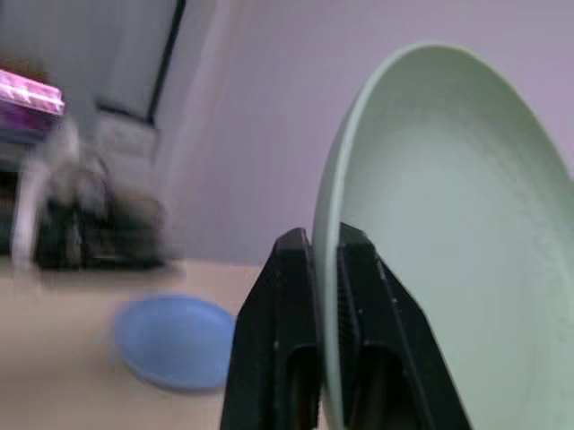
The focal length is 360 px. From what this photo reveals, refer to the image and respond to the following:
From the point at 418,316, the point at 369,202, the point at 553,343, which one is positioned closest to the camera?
the point at 418,316

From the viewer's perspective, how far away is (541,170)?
17.6cm

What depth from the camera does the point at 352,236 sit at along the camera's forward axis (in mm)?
77

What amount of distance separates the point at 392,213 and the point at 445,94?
5.7 centimetres

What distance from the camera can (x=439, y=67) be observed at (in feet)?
0.425

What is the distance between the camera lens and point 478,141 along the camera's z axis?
0.533 feet

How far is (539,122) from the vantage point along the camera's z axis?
6.59 inches

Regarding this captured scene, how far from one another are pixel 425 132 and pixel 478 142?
3.8 centimetres

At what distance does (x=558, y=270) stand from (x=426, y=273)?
9.9 centimetres

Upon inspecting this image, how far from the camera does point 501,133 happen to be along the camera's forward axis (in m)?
0.167

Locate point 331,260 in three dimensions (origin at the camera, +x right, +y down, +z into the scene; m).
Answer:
(0.010, 0.009, 0.074)

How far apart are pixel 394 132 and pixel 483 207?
0.072 meters

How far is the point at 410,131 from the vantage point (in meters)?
0.137

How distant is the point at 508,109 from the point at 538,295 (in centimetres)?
9.3

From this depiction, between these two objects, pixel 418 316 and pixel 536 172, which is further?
pixel 536 172

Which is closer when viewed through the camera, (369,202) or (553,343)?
(369,202)

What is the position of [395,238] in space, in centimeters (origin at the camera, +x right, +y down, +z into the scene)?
(4.0, 0.9, 12.6)

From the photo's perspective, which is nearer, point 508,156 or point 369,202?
point 369,202

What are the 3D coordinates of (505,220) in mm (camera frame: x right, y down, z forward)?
(110, 3, 175)

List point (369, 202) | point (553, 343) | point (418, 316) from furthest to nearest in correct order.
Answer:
point (553, 343) → point (369, 202) → point (418, 316)

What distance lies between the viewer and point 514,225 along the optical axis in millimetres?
178

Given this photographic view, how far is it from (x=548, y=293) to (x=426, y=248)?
0.302 ft

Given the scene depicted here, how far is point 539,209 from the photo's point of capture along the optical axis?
0.179 meters
